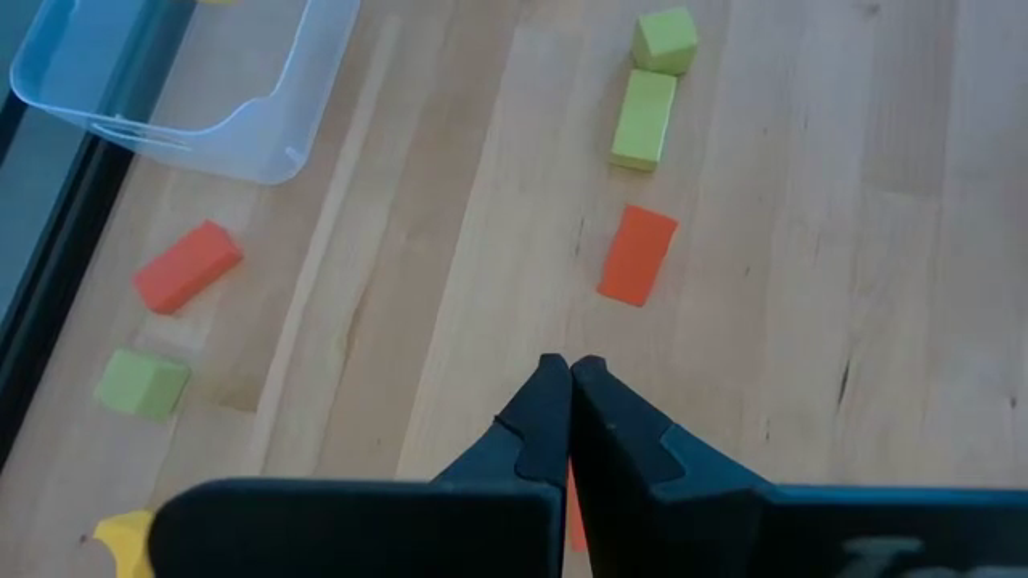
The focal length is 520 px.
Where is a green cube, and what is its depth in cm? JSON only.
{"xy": [665, 39], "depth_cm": 32.7}
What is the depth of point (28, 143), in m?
0.366
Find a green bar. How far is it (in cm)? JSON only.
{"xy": [644, 118], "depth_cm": 32.9}
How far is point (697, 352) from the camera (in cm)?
30.4
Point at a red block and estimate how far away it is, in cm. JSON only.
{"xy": [640, 254], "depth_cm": 30.5}
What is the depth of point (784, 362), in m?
0.299
